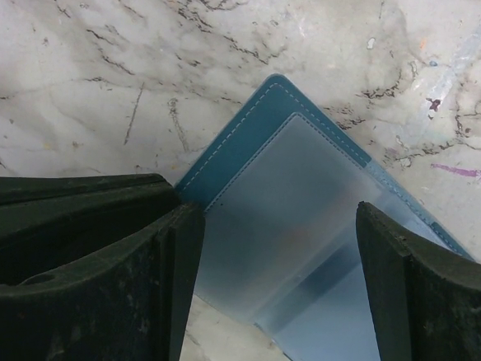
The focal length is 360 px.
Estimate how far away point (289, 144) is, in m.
0.15
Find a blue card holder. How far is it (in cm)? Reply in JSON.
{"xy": [280, 179], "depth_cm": 15.2}
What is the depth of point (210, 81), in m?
0.17
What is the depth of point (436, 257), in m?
0.09
